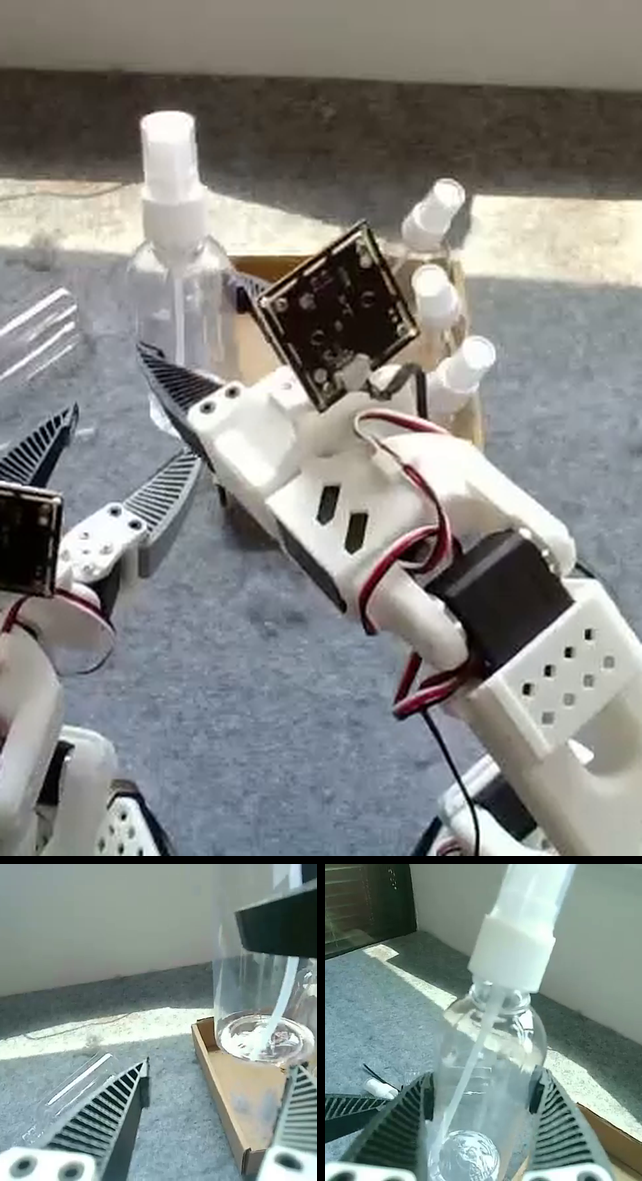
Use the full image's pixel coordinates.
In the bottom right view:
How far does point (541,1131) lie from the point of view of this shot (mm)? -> 95 millimeters.
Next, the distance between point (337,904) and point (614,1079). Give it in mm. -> 598 millimeters.
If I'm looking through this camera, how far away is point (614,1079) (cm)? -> 40.2 centimeters.
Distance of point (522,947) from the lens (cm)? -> 8.6 centimeters.
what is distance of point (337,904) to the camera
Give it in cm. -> 60.5 centimeters.
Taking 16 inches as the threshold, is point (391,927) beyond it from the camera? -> Yes.
